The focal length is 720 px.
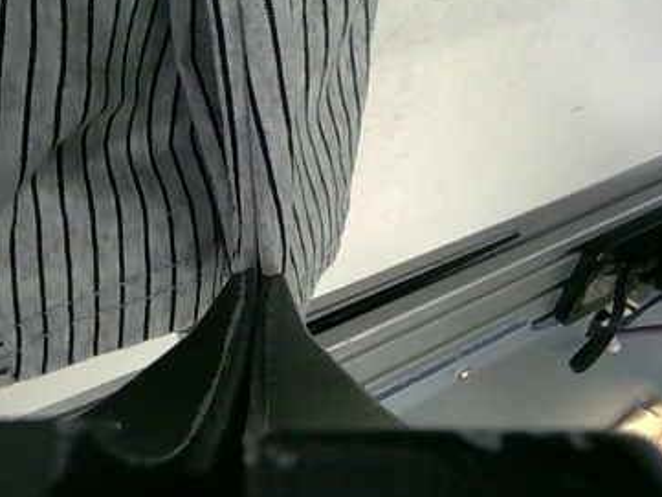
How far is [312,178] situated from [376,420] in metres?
0.12

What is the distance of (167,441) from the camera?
6.9cm

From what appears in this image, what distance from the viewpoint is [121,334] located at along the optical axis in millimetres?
197

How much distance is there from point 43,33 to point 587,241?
1.134 feet

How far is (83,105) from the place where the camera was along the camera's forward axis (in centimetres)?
15.8

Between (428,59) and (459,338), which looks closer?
(428,59)

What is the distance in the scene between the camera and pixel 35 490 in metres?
0.03

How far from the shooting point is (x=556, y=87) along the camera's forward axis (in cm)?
29.0

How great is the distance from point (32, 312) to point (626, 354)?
563 millimetres

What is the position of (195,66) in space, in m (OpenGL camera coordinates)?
(-0.031, 0.042, -0.164)

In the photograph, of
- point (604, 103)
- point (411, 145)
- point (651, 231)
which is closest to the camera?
point (411, 145)

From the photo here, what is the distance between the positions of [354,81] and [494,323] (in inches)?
9.91

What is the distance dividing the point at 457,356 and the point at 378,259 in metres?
0.14

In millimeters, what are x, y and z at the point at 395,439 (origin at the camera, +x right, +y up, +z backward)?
(3, -9, -34)

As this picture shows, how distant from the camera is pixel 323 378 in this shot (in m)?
0.09

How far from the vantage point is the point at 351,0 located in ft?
0.58

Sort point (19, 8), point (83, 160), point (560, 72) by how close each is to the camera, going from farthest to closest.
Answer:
point (560, 72)
point (83, 160)
point (19, 8)

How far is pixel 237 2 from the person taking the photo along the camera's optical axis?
0.15 metres

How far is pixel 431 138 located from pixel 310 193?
8.1 cm

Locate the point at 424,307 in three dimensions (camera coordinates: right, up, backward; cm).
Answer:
(4.5, -2.8, -35.3)

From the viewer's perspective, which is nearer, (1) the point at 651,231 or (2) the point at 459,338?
(2) the point at 459,338

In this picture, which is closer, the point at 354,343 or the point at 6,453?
the point at 6,453

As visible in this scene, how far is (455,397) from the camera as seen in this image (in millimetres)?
452
